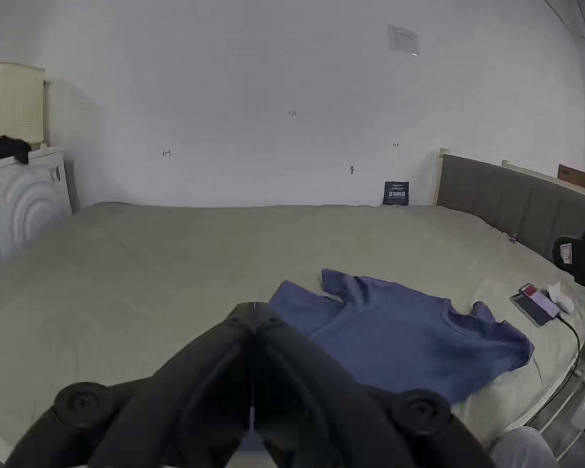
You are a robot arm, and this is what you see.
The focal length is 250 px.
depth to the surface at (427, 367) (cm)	36.0
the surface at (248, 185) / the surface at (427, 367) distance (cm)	107.5
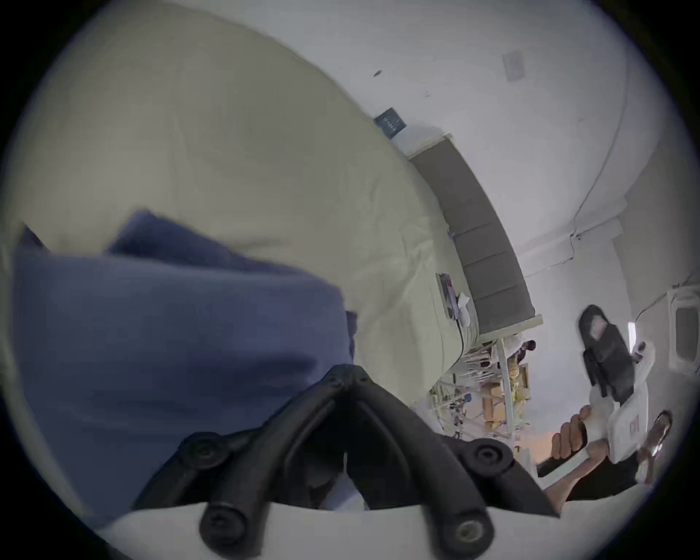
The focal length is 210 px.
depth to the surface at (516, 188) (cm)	154.8
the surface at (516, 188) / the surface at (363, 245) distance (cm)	231.3
